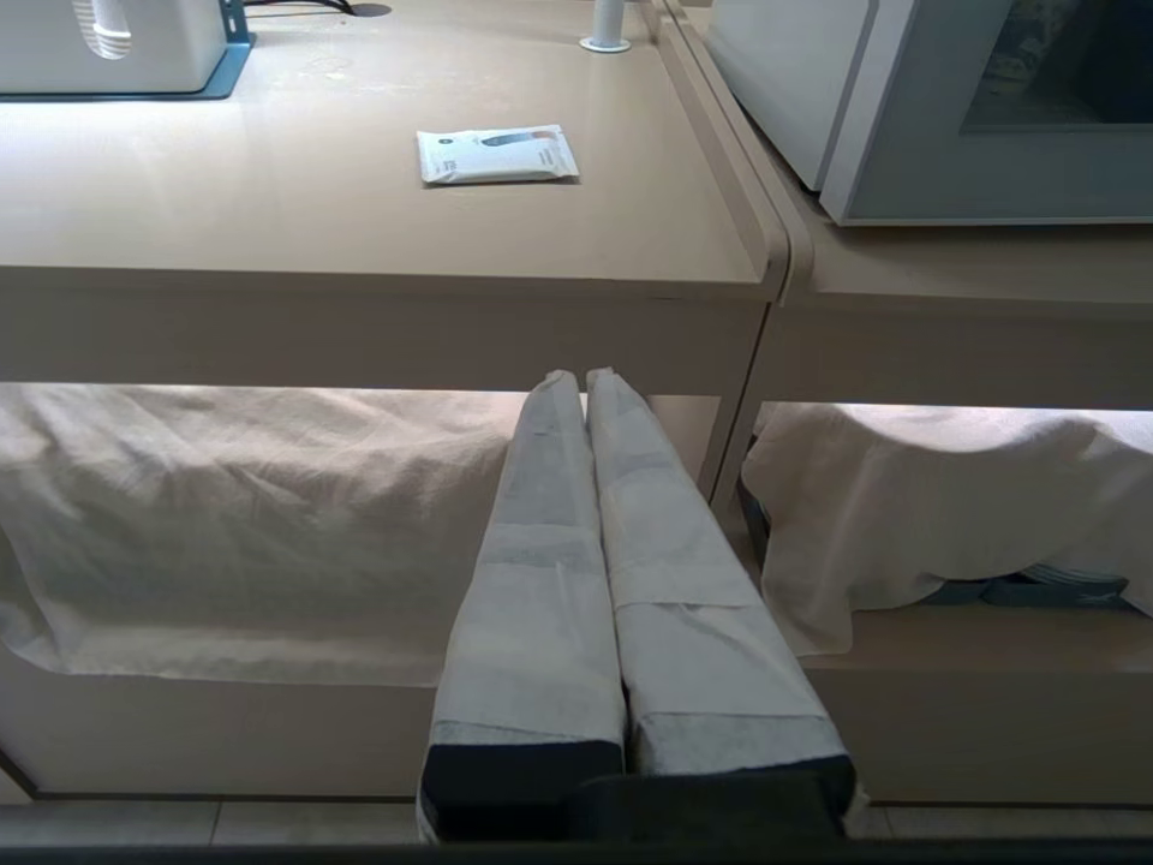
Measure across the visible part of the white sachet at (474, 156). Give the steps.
True span ≈ 12.3 cm
Edge pixels: (420, 160), (570, 151)
Span in the image = √((570 − 420)² + (160 − 151)²) = 150 px
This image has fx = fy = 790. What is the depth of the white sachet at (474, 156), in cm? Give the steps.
Distance from the camera = focal length × true span / span in the image = 790 × 12.3 / 150 = 64.8 cm
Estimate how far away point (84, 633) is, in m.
0.88
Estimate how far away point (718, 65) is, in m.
0.79
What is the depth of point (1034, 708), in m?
0.95
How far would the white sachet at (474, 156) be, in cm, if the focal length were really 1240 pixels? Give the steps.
Distance from the camera = focal length × true span / span in the image = 1240 × 12.3 / 150 = 101.7 cm
